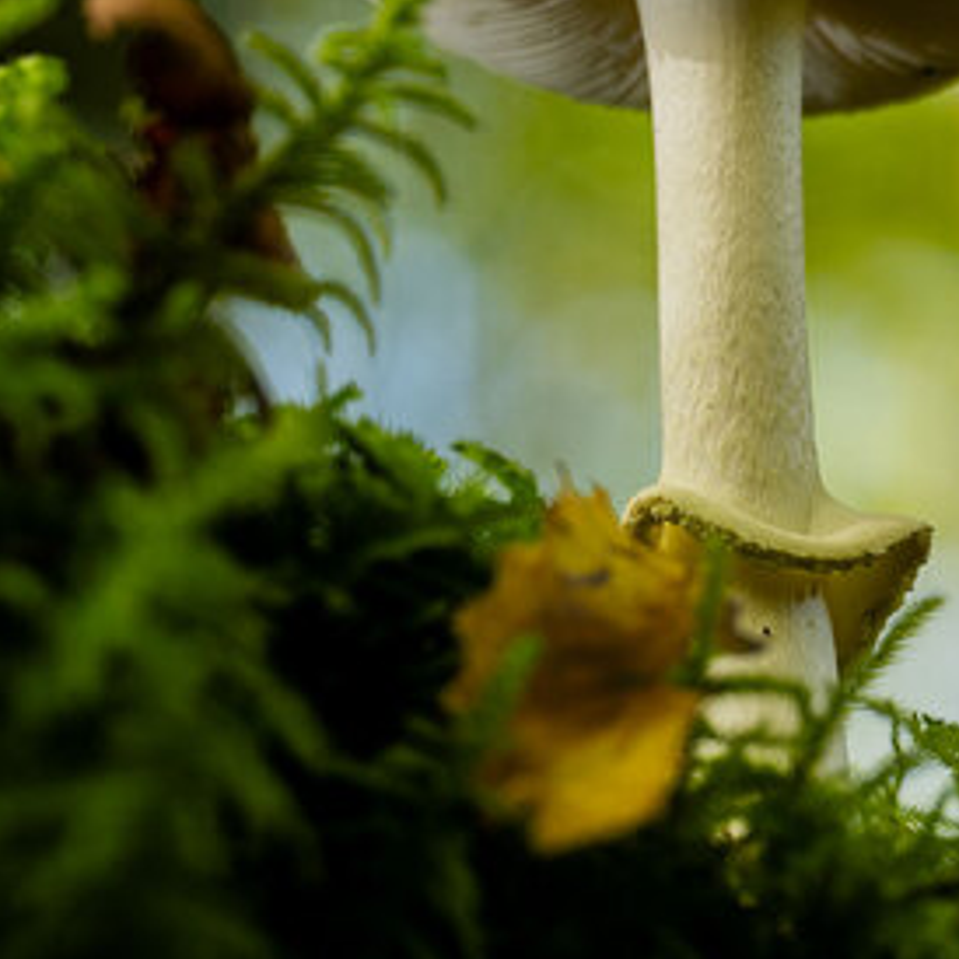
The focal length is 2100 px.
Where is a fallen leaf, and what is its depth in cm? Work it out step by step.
Pixel: (586, 673)
Endpoints: (582, 845), (589, 495)
Span in the image = √((589 − 582)² + (845 − 495)²) = 350 px
True span ≈ 2.6 cm
Distance = focal length × true span / span in the image = 2100 × 2.6 / 350 = 15.6 cm
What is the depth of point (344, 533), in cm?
16.3
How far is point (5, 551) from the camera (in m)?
0.143
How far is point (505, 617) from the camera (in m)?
0.156
